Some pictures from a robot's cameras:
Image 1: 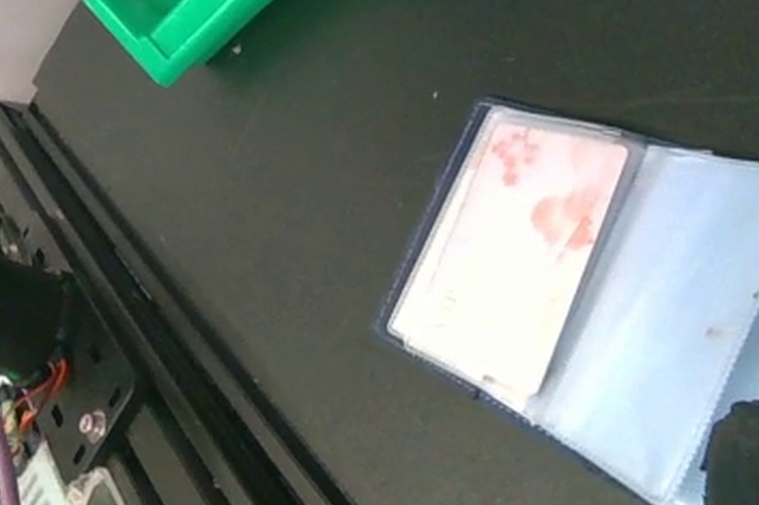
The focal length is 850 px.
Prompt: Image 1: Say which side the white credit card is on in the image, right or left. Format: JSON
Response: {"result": "right"}

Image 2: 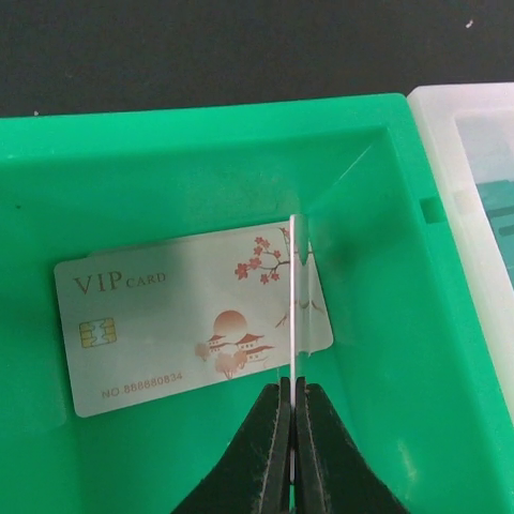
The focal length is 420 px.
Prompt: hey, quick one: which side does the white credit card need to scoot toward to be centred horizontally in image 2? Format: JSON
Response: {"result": "right"}

